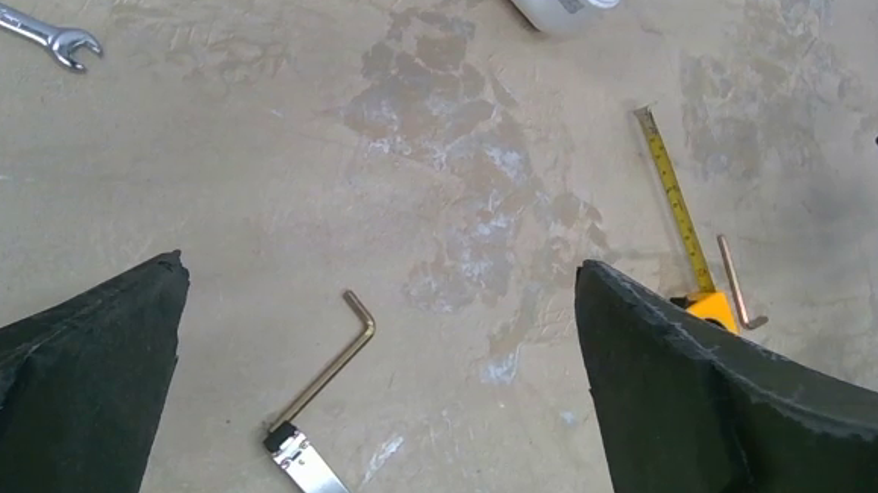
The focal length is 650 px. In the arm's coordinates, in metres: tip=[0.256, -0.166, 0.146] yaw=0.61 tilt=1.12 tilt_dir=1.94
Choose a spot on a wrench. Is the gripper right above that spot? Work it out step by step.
Wrench: at (34, 31)
Spot straight below the gripper: (246, 289)
Gap right in the picture ≈ -0.085 m
Gap up in the picture ≈ 0.091 m
Picture right, in the arm's axes = (cos(yaw), sin(yaw)) = (cos(0.61), sin(0.61)) = (0.820, 0.573)
Picture up, in the arm's axes = (-sin(yaw), cos(yaw)) = (-0.573, 0.820)
Move = gap right * picture right + gap up * picture up = -0.085 * (0.820, 0.573) + 0.091 * (-0.573, 0.820) = (-0.122, 0.026) m
Goal = tip + move = (0.256, -0.166) + (-0.122, 0.026) = (0.134, -0.140) m
Distance to move = sqrt((-0.122)^2 + 0.026^2) = 0.125 m
Lined up (within 0.02 m)? 0.125 >= 0.02, so no
